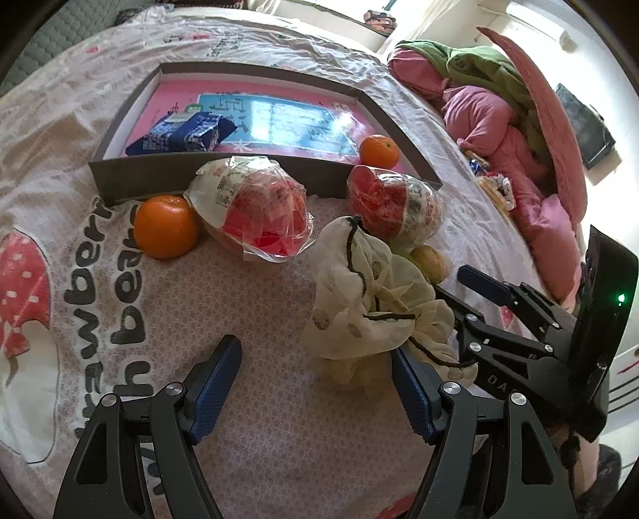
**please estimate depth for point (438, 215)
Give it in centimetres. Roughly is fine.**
15 cm

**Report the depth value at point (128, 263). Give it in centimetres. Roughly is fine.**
10 cm

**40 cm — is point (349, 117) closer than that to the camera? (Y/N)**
Y

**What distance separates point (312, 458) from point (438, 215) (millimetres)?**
167 mm

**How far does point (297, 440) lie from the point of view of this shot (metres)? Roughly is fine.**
0.10 m

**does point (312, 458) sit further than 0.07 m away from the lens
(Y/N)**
Y

